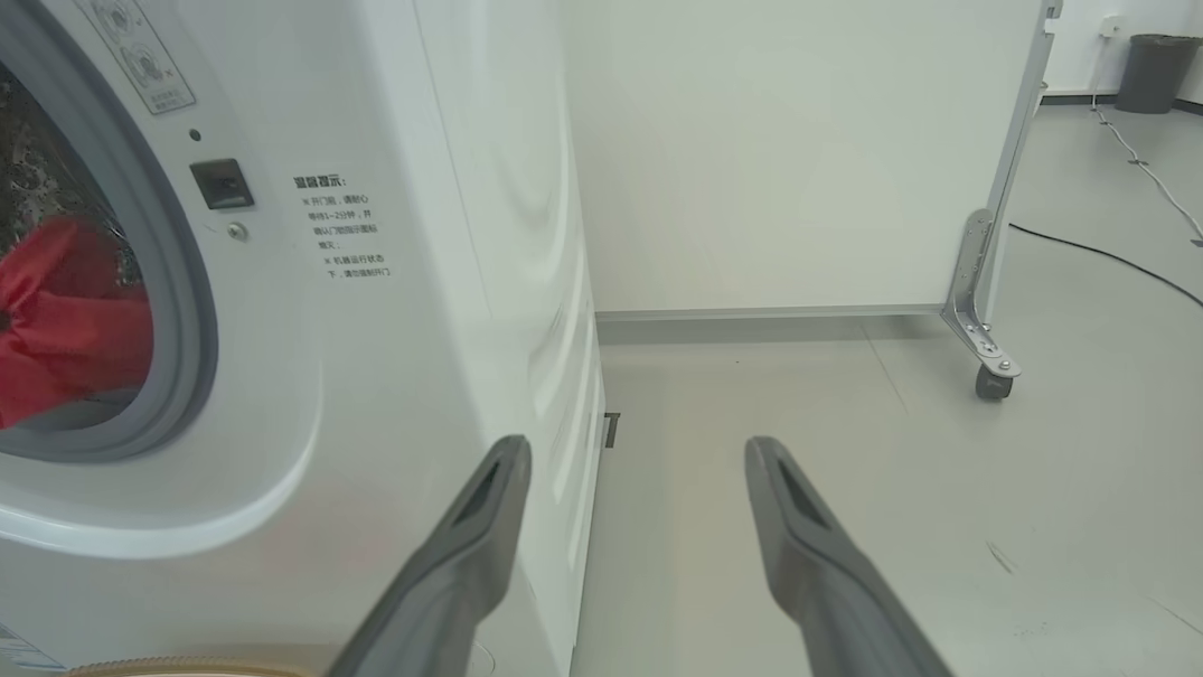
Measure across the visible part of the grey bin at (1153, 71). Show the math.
Real size: about 22.4 cm
Edge pixels: (1126, 65), (1183, 79)
Apparent size = sqrt((1183 - 1126)^2 + (79 - 65)^2) = 59 px
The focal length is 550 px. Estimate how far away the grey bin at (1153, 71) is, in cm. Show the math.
Depth = focal length * real size / apparent size = 550 * 22.4 / 59 = 208.8 cm
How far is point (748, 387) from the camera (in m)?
0.87
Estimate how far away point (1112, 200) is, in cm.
143.0
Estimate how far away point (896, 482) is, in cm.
69.1
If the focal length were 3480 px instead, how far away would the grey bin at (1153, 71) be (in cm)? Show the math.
Depth = focal length * real size / apparent size = 3480 * 22.4 / 59 = 1321.2 cm
